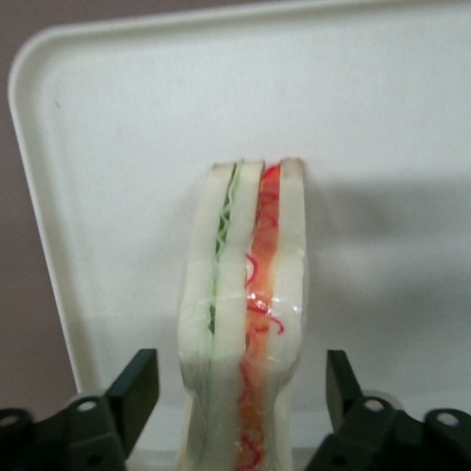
Query: Please report the distance between the fingertips and the sandwich at (242,324). [cm] Just the number.
Result: 4.4
